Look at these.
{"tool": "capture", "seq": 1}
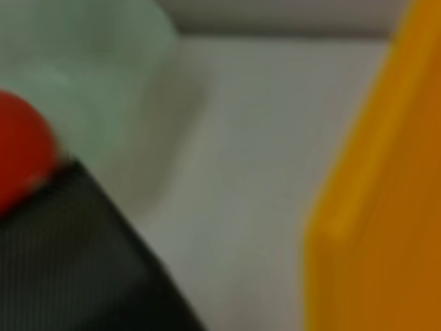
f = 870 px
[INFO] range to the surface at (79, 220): 13.4 inches
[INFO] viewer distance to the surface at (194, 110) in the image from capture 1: 19.1 inches
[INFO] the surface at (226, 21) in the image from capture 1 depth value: 20.6 inches
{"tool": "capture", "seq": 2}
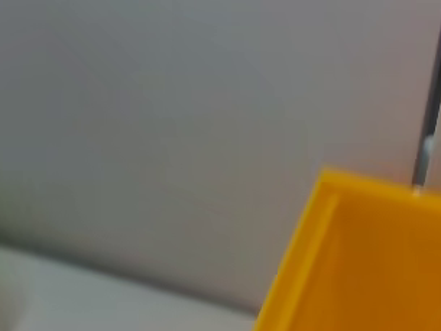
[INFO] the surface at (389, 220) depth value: 14.3 inches
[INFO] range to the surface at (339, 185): 14.1 inches
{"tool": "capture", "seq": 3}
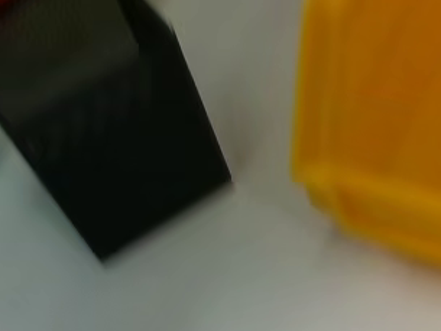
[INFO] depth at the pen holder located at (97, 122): 12.7 inches
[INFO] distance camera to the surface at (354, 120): 13.2 inches
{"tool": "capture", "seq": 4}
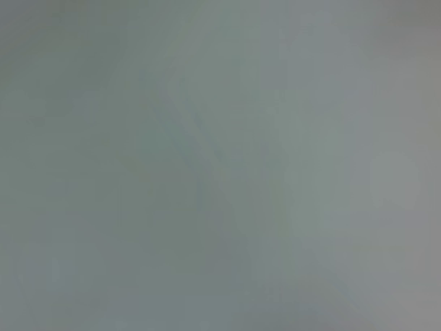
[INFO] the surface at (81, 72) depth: 8.4 inches
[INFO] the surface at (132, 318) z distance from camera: 7.9 inches
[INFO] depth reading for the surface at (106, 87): 8.4 inches
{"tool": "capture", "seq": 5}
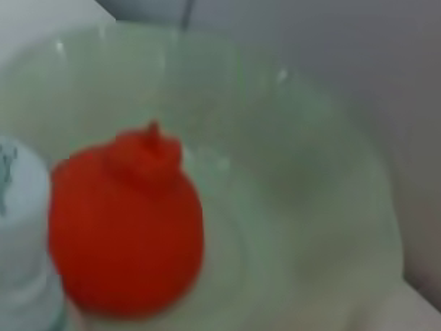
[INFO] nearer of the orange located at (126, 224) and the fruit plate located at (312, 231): The orange
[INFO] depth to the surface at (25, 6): 21.8 inches
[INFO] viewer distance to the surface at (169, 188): 15.3 inches
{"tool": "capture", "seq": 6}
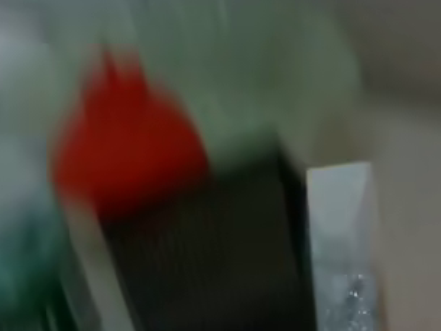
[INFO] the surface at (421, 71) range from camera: 20.4 inches
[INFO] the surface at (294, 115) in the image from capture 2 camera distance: 15.6 inches
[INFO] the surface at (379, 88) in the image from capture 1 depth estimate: 11.3 inches
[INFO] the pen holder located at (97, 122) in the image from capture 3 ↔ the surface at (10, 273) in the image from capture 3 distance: 4.5 inches
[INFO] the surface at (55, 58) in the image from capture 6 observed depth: 20.9 inches
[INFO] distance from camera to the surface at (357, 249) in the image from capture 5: 16.6 inches
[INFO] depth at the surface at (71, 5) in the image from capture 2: 16.0 inches
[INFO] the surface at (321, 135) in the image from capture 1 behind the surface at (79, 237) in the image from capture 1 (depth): 3.8 inches
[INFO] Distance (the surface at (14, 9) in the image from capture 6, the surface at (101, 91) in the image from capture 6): 11.0 inches
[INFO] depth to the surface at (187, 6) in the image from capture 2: 15.0 inches
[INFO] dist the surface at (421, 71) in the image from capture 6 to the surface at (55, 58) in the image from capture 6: 8.5 inches
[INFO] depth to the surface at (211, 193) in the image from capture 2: 17.4 inches
